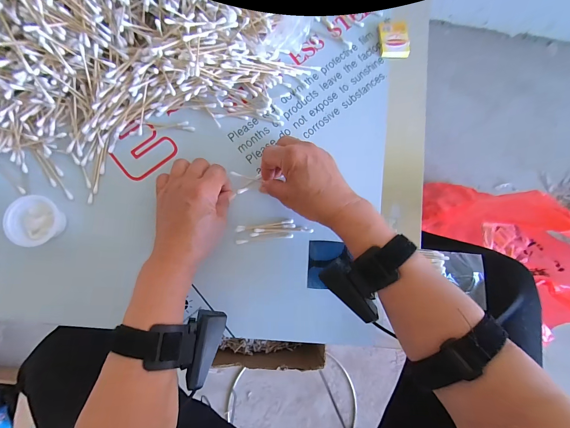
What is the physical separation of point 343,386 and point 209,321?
2.154 feet

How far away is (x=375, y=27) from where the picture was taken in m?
0.39

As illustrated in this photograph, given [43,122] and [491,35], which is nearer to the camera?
[43,122]

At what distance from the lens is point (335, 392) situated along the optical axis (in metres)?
0.77

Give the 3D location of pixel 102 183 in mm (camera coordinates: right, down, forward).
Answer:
(-221, -37, 336)

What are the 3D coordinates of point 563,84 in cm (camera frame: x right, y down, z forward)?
(96.2, -44.5, 95.5)

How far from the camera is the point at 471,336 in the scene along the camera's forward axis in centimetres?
20.7

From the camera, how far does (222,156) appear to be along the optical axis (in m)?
0.35

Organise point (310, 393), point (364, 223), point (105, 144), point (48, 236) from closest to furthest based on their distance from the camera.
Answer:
point (364, 223) < point (48, 236) < point (105, 144) < point (310, 393)

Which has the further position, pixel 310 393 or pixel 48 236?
pixel 310 393

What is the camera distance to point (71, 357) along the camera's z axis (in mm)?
327

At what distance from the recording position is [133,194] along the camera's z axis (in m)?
0.34

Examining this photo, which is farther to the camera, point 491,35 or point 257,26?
point 491,35

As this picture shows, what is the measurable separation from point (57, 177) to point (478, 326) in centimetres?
45.4

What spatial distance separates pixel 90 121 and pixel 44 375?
29.2cm

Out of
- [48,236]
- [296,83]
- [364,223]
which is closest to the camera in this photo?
[364,223]

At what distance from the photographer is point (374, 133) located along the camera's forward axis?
0.37 m

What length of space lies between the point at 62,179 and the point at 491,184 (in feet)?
3.54

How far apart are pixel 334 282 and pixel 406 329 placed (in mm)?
81

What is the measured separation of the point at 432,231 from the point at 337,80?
48.3 centimetres

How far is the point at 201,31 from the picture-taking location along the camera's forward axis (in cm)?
32.1

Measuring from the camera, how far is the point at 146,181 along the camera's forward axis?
1.127 feet

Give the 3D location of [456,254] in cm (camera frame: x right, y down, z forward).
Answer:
(21.8, 5.2, 35.2)
